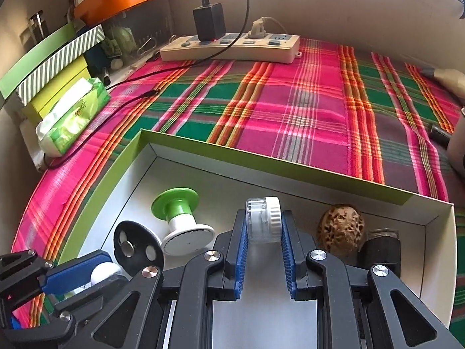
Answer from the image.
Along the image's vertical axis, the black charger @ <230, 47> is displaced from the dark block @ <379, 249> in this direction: up.
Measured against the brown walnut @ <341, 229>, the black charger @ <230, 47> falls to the left in the image.
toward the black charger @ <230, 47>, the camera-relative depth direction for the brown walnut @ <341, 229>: farther
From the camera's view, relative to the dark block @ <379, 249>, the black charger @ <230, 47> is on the left.
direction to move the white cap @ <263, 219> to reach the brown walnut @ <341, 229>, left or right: right
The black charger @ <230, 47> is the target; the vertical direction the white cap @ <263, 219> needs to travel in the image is up.
